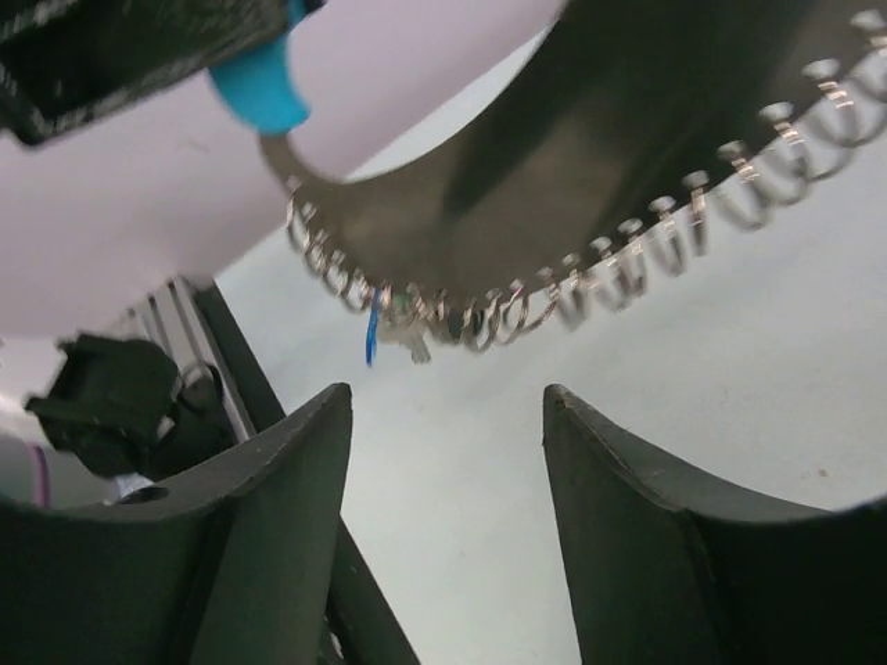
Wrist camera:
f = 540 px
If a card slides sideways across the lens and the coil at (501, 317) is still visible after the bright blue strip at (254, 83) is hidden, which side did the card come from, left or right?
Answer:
left
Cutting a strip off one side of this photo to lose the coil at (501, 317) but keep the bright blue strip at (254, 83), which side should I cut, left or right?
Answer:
right
